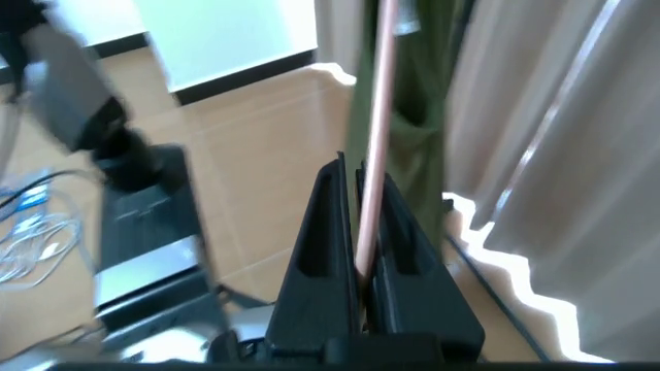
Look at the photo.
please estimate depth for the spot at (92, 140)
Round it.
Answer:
about 15 inches
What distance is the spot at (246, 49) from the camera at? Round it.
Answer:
about 70 inches
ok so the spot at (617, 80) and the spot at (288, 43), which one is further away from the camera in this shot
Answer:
the spot at (288, 43)
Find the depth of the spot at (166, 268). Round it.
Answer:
about 17 inches
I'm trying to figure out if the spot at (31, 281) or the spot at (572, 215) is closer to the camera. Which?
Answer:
the spot at (572, 215)
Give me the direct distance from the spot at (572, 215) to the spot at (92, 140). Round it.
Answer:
about 40 inches
